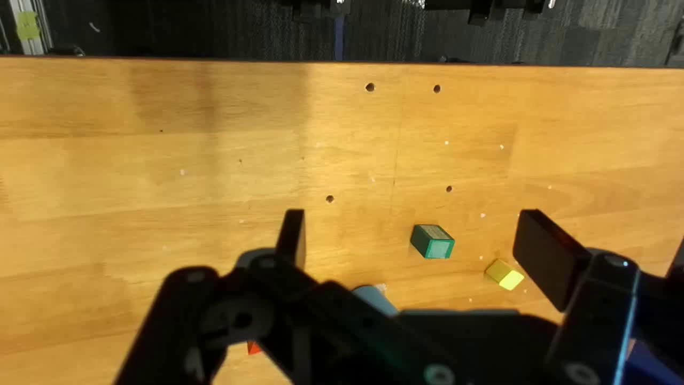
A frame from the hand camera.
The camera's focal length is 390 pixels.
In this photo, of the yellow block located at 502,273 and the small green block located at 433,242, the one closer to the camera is the small green block.
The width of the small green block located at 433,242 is 5.7 centimetres.
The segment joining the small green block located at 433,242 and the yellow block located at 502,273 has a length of 16.8 centimetres.
